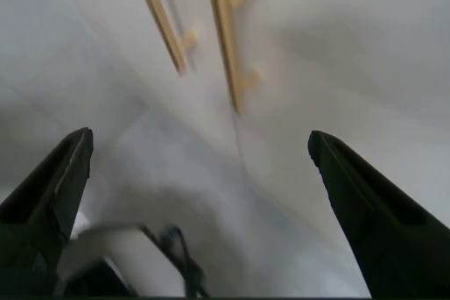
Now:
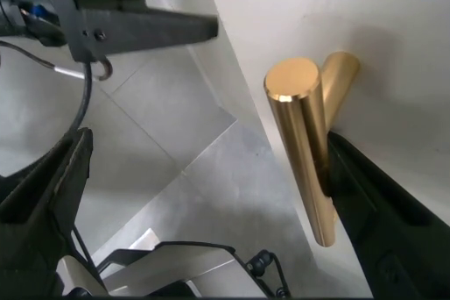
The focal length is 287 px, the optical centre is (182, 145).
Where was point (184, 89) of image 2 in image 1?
[97, 82]
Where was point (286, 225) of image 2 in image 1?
[196, 199]
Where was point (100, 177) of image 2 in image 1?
[18, 172]
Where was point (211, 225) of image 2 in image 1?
[133, 205]
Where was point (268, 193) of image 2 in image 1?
[180, 173]
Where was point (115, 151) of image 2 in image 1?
[31, 146]
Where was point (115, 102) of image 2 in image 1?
[25, 99]
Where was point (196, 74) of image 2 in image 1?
[108, 68]
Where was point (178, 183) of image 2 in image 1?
[100, 170]
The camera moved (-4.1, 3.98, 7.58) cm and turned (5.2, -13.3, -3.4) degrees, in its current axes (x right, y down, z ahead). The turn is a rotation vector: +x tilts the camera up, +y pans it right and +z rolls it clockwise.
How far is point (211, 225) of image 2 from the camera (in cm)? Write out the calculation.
Same point in image 1: (133, 205)
Lens distortion: small
With the camera's turn undone = (133, 205) rotated by (-5.2, 13.3, 3.4) degrees = (195, 231)
Disparity in x = 195 - 211 = -16 px
Pixels from centre = 195 - 182 = 13 px
Depth = (focal length · move right - pixels from centre · move ahead) / disparity = (287 · (-4.1) - 13 · 7.58) / (-16) = (-1176.7 - 98.54) / (-16) = -1275.24 / (-16) = 79.7 cm
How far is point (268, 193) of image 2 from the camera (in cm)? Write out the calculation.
Same point in image 1: (180, 173)
Lens distortion: small
With the camera's turn undone = (180, 173) rotated by (-5.2, 13.3, 3.4) degrees = (246, 203)
Disparity in x = 246 - 268 = -22 px
Pixels from centre = 246 - 182 = 64 px
Depth = (focal length · move right - pixels from centre · move ahead) / disparity = (287 · (-4.1) - 64 · 7.58) / (-22) = (-1176.7 - 485.12) / (-22) = -1661.82 / (-22) = 75.5 cm
